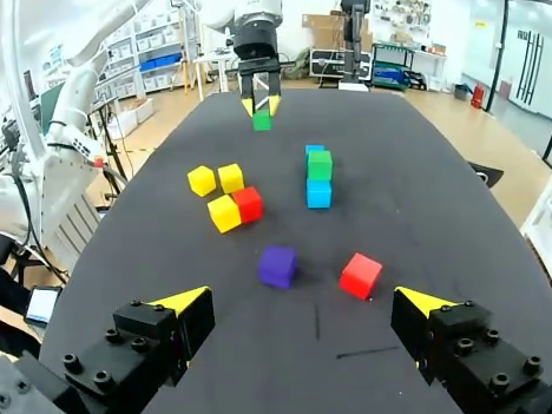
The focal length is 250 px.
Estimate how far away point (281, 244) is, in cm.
28.4
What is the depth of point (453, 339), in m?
0.063
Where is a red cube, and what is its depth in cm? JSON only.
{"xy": [360, 276], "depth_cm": 22.0}
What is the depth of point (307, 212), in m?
0.324
